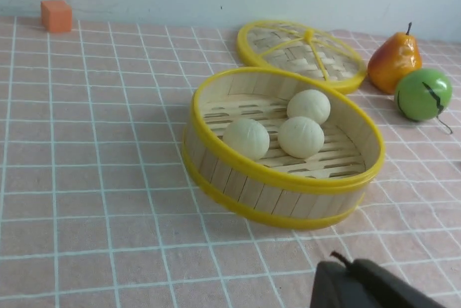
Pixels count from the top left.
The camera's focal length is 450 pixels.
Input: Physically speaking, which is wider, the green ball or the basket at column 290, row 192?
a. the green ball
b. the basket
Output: b. the basket
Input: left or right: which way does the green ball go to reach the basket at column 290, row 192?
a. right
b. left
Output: b. left
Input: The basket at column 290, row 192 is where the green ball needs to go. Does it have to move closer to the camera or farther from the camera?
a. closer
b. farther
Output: a. closer
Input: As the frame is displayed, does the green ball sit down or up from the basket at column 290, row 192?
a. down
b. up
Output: b. up
